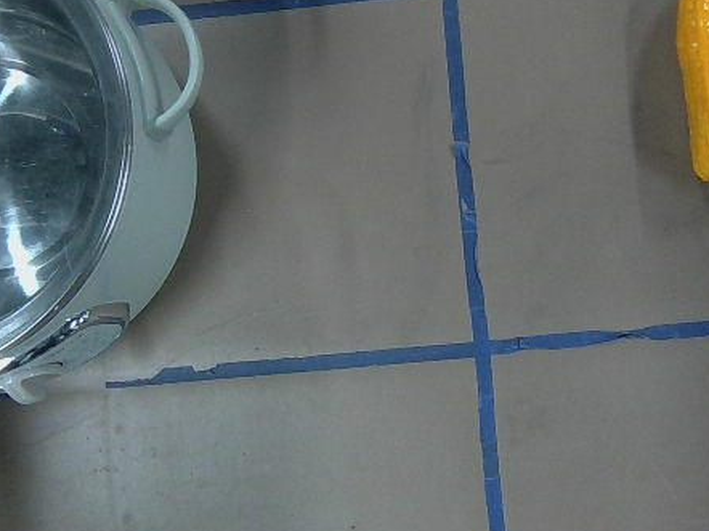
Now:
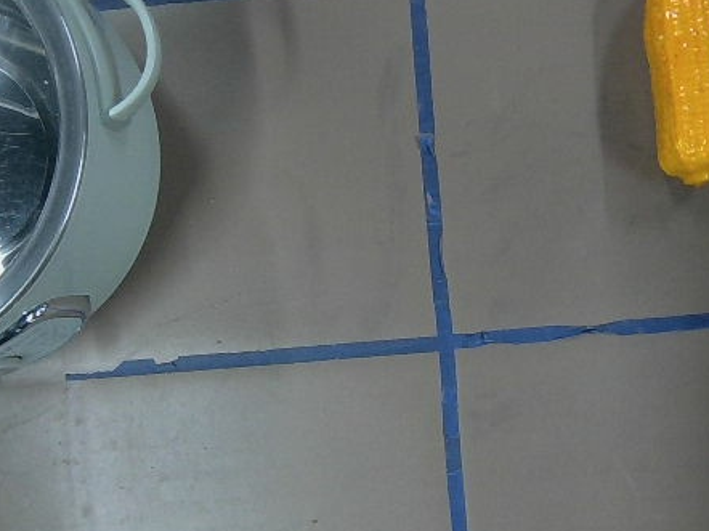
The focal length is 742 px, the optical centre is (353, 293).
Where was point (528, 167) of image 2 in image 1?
[562, 174]
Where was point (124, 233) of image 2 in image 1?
[165, 242]
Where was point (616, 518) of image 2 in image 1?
[654, 524]
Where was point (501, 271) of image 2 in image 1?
[536, 278]
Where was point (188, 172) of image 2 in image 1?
[225, 182]
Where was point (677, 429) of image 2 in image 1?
out of view
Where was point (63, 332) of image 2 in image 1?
[104, 339]
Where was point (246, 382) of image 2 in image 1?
[283, 389]
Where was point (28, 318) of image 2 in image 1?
[71, 325]
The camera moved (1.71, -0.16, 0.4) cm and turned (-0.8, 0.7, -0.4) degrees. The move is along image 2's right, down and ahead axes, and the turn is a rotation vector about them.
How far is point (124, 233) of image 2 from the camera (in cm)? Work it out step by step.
Match in image 1: (165, 242)
Lens distortion: small
Without the rotation = (165, 242) rotated by (0.8, -0.7, 0.4) degrees = (156, 230)
Disparity in x = 156 - 124 = 32 px
Pixels from centre = 156 - 353 = -197 px
Depth = (focal length * move right - pixels from centre * move ahead) / disparity = (742 * 1.71 - (-197) * 0.4) / 32 = (1268.82 - (-78.8)) / 32 = 1347.62 / 32 = 42.1 cm
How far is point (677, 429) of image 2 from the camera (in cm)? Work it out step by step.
Match in image 1: out of view, so can't triangulate
Depth: about 47.4 cm
